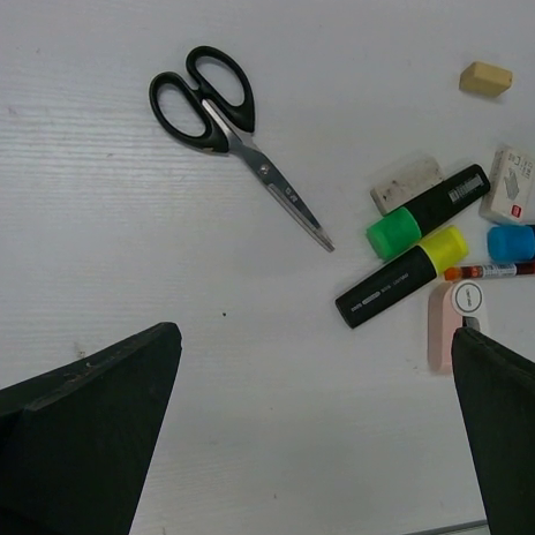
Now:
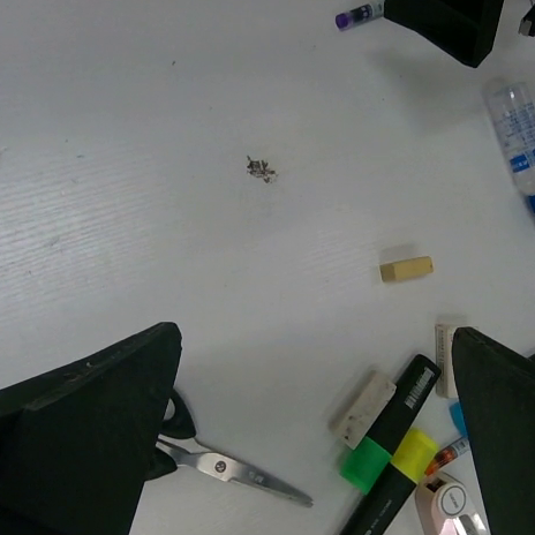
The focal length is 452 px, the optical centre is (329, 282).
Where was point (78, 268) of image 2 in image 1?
out of view
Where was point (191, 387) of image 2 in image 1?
[263, 94]
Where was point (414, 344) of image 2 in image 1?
[473, 154]
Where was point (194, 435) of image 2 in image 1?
[252, 131]
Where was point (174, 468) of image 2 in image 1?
[226, 151]
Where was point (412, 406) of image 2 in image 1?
[454, 200]
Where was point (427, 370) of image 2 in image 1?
[477, 177]
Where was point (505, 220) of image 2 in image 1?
out of view
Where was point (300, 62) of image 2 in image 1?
out of view
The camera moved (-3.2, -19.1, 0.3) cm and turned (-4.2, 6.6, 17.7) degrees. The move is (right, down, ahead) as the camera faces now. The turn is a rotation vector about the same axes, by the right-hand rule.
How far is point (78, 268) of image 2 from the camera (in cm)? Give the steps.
Match in image 1: out of view, so can't triangulate
Depth by eye ≈ 26.4 cm
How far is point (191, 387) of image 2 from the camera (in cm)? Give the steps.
Match in image 1: (263, 94)
Lens distortion: small
Without the rotation = (263, 94) rotated by (4.2, -6.6, -17.7) degrees = (143, 87)
Disparity in y = 87 - 387 = -300 px
Pixels from centre = 87 - 282 = -195 px
Depth = (focal length * move down - pixels from centre * move ahead) / disparity = (452 * (-19.1) - (-195) * 0.3) / (-300) = (-8633.2 - (-58.5)) / (-300) = -8574.7 / (-300) = 28.6 cm
